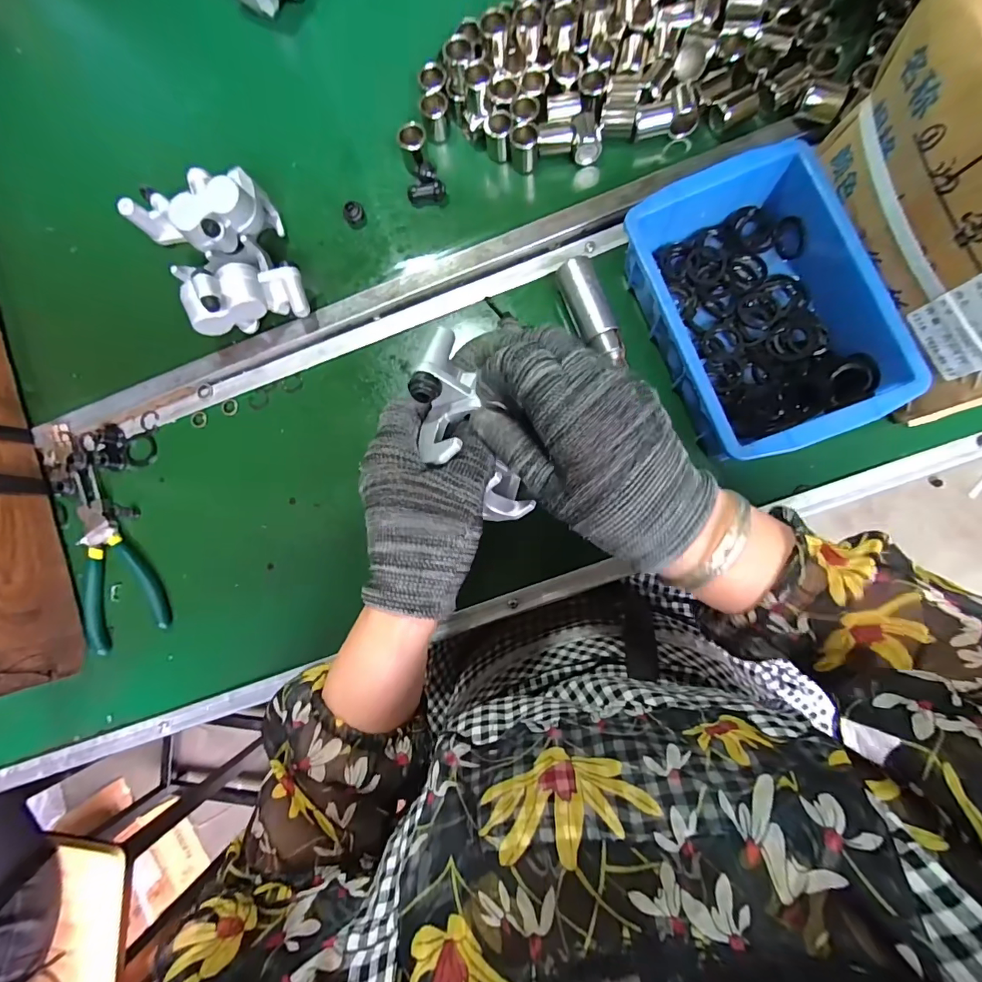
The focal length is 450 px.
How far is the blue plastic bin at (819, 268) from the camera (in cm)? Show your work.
Opposite edges: (706, 168), (834, 437)
Physical size ≈ 22.4 cm
Size in pixels = √((834 − 706)² + (437 − 168)²) = 298 px
Depth = focal length × physical size / size in pixels = 450 × 22.4 / 298 = 33.8 cm
